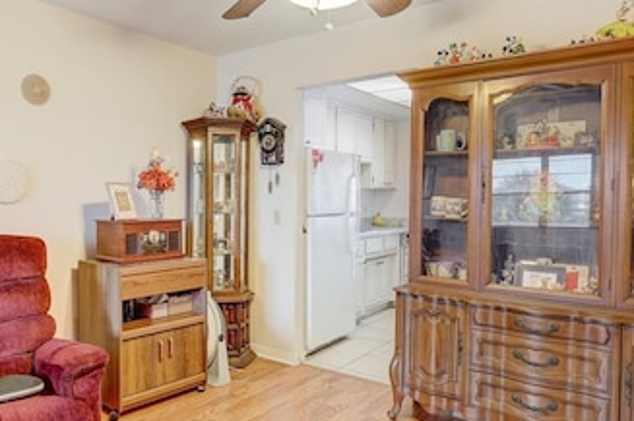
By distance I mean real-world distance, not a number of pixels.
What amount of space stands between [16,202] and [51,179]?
0.26 meters

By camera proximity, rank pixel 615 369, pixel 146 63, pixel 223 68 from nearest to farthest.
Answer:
pixel 615 369, pixel 146 63, pixel 223 68

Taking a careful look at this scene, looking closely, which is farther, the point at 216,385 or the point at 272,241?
the point at 272,241

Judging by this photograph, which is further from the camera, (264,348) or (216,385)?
(264,348)

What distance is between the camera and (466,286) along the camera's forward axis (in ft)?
9.36

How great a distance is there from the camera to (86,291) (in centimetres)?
300

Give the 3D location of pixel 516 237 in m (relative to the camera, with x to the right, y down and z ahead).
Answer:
(1.02, 0.14, 2.89)

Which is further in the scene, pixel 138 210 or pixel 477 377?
pixel 138 210

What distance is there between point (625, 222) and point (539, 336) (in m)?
0.64

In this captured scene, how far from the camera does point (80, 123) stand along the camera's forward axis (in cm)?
309

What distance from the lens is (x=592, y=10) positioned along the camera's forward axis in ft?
9.23

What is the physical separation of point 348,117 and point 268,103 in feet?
4.19

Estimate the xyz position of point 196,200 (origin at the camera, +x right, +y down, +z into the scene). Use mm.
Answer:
(-953, -74, 3856)

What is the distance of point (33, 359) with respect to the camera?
2.20m

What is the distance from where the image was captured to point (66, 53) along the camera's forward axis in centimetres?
300

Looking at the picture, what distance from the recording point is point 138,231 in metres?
3.05

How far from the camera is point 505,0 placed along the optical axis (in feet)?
9.88

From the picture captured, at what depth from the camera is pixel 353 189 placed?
4637 millimetres

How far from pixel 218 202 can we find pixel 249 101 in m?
0.81

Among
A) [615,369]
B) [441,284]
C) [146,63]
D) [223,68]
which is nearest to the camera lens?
[615,369]

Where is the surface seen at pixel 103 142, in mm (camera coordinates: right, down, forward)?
(-1442, -454, 3241)

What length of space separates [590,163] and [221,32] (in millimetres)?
2373

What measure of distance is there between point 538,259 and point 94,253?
261 centimetres
